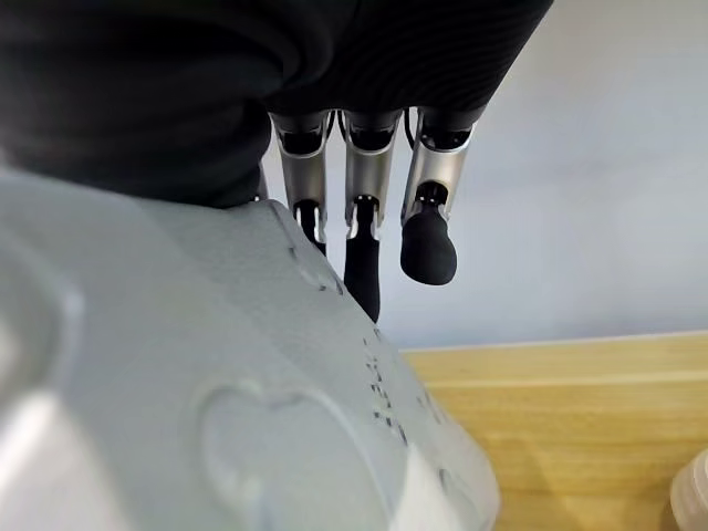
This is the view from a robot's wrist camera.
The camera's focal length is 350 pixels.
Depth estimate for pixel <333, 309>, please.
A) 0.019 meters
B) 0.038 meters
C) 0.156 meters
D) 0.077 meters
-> D
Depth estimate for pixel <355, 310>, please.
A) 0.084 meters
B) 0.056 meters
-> A
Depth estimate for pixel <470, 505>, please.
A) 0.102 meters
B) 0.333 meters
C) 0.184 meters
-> A
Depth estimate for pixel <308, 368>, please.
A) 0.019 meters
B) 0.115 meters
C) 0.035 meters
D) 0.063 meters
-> D
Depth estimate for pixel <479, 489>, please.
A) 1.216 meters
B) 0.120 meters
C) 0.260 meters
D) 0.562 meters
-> B
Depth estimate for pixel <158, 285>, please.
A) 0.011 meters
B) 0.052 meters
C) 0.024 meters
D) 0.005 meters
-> B
